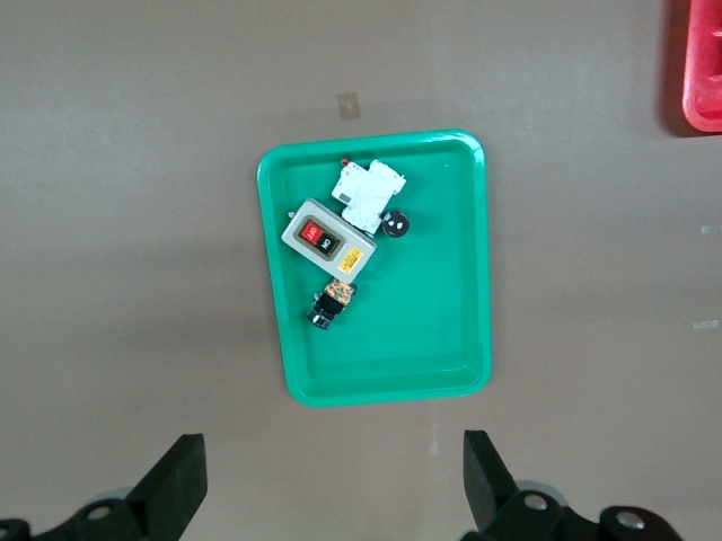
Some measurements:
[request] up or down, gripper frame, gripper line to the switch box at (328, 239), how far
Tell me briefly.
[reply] A correction of 2.9 inches up.
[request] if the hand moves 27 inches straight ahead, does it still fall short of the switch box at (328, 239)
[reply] No
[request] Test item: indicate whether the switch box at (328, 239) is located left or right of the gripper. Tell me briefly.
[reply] left
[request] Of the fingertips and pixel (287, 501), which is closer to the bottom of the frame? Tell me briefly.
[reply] Pixel (287, 501) is closer to the bottom edge than the fingertips.
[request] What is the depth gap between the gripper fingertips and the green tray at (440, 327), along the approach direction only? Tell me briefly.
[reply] 16.1 inches forward.
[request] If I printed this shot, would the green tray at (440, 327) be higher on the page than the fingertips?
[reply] Yes.
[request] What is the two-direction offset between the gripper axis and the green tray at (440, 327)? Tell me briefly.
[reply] You'd move 4.3 inches right and 1.6 inches down.
